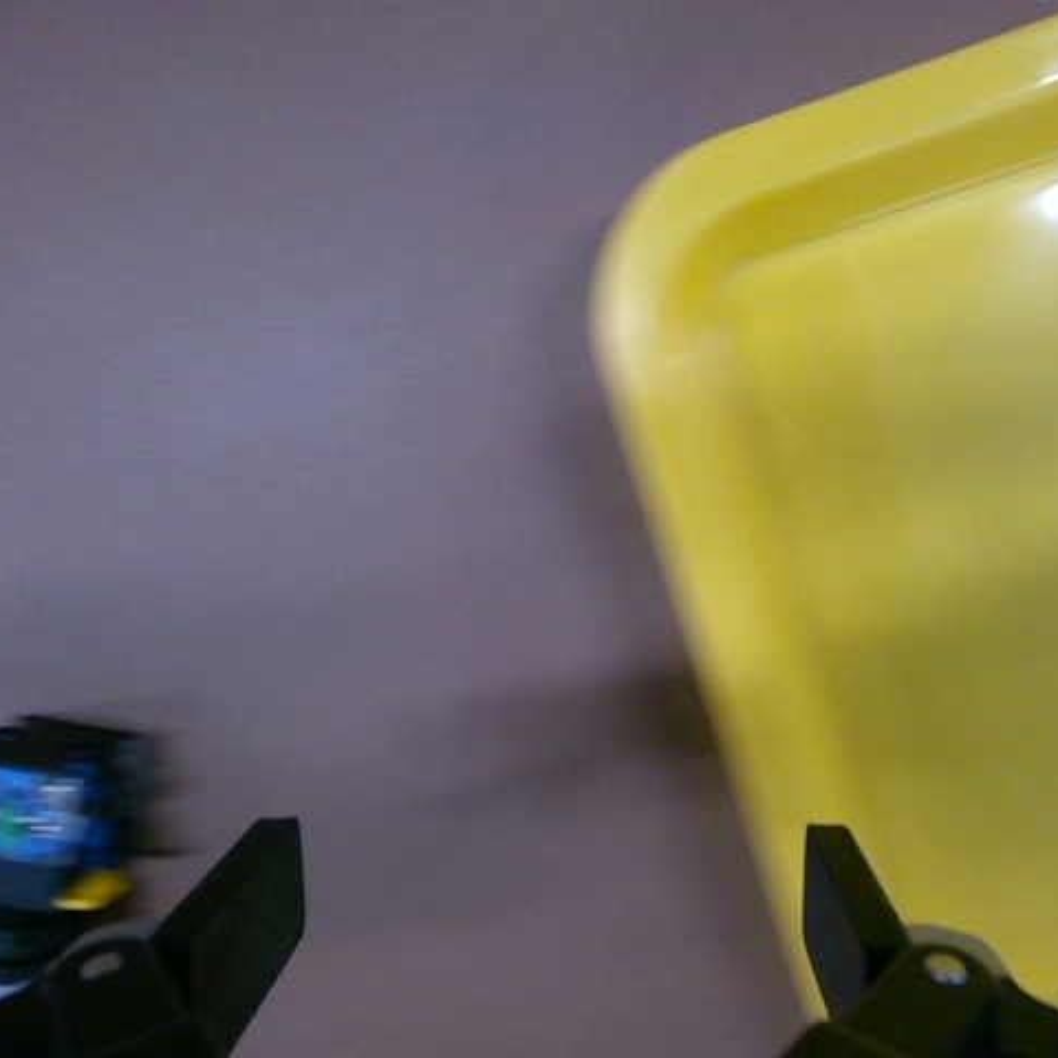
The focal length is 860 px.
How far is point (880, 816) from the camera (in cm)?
22.8
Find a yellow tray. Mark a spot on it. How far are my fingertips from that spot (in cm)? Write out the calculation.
Where the fingertips would meet: at (562, 843), depth ≈ 16.4 cm
Yellow tray: at (957, 331), depth ≈ 20.7 cm
Forward = object depth - fingertip depth = 20.7 - 16.4 = 4.3 cm
Right of the fingertips ≈ 9.3 cm
Down from the fingertips ≈ -10.9 cm
Total distance = sqrt(forward^2 + right^2 + down^2) = sqrt(4.3^2 + 9.3^2 + (-10.9)^2) = 15.0 cm
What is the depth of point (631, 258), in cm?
18.3
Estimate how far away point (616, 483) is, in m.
0.217
